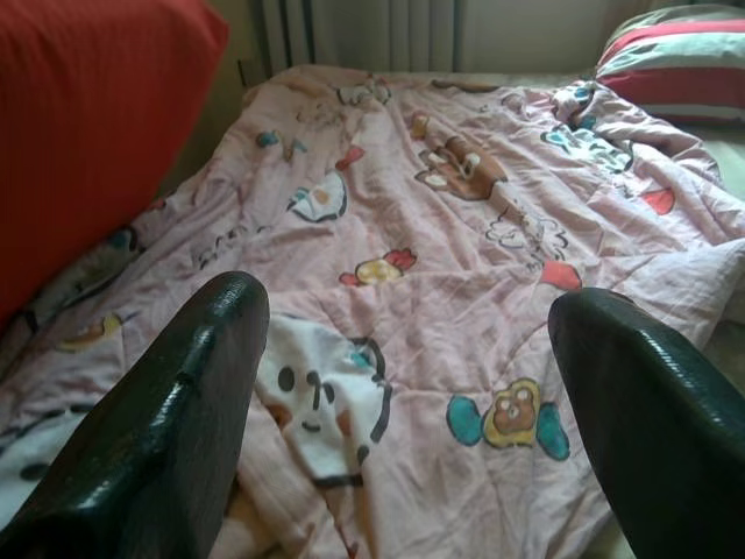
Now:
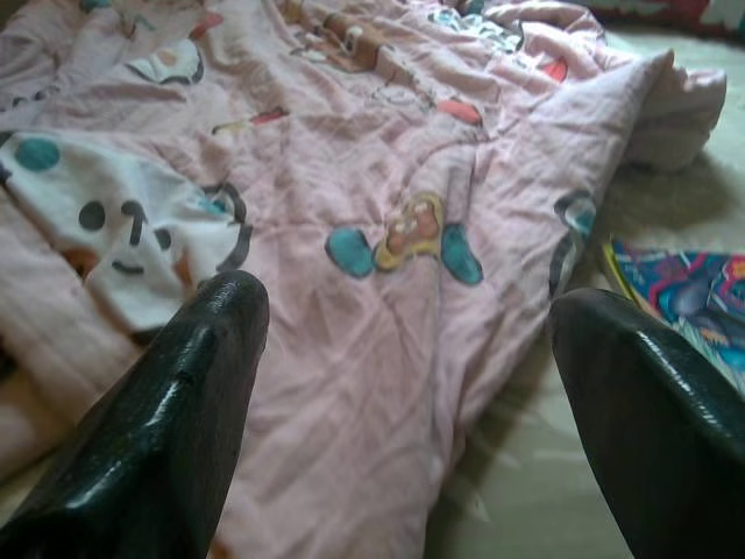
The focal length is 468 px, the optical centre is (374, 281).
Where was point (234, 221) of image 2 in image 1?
[377, 376]
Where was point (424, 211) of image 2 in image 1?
[524, 400]
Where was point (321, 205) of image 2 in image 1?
[443, 371]
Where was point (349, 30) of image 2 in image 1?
[468, 157]
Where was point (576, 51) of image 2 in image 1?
[684, 188]
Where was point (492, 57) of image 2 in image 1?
[599, 187]
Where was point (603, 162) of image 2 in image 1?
hidden
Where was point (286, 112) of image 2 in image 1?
[414, 256]
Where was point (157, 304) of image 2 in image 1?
[329, 454]
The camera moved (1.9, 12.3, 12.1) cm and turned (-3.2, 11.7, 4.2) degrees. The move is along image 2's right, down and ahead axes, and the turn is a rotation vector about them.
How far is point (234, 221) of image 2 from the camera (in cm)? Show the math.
In image 1: (377, 376)
Lens distortion: small
Corrected for the turn = (377, 376) rotated by (3.2, -11.7, -4.2) degrees = (287, 354)
Parallax in y = 354 − 221 = 133 px
Pixels from centre = 354 − 281 = 73 px
Depth = (focal length × move down − pixels from centre × move ahead) ÷ parallax = (468 × 12.3 − 73 × 12.1) ÷ 133 = (5756.4 − 883.3) ÷ 133 = 4873.1 ÷ 133 = 36.6 cm
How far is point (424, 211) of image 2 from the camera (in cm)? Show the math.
In image 1: (524, 400)
Lens distortion: small
Corrected for the turn = (524, 400) rotated by (3.2, -11.7, -4.2) degrees = (430, 361)
Parallax in y = 361 − 211 = 150 px
Pixels from centre = 361 − 281 = 80 px
Depth = (focal length × move down − pixels from centre × move ahead) ÷ parallax = (468 × 12.3 − 80 × 12.1) ÷ 150 = (5756.4 − 968) ÷ 150 = 4788.4 ÷ 150 = 31.9 cm
